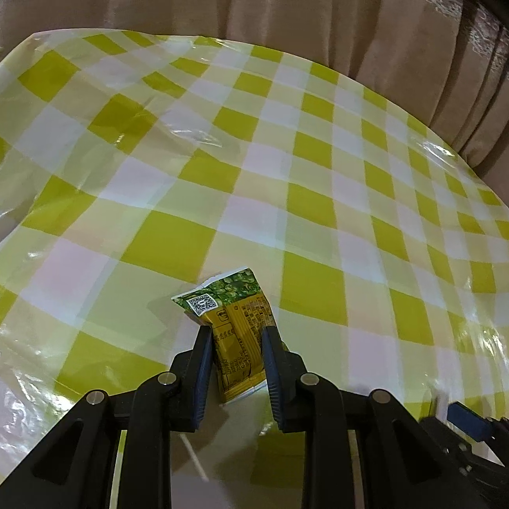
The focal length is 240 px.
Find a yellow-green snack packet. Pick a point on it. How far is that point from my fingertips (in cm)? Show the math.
Where the fingertips would meet: pixel (236, 332), depth ≈ 13.1 cm
Yellow-green snack packet: pixel (230, 301), depth ≈ 12.6 cm
Ahead = object depth - fingertip depth = 12.6 - 13.1 = -0.5 cm
Right of the fingertips ≈ -0.3 cm
Down from the fingertips ≈ -1.8 cm
Straight-line distance = √(ahead² + right² + down²) = √((-0.5)² + (-0.3)² + (-1.8)²) = 1.9 cm
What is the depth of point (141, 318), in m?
0.131
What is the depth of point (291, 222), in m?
0.220
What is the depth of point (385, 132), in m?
0.329
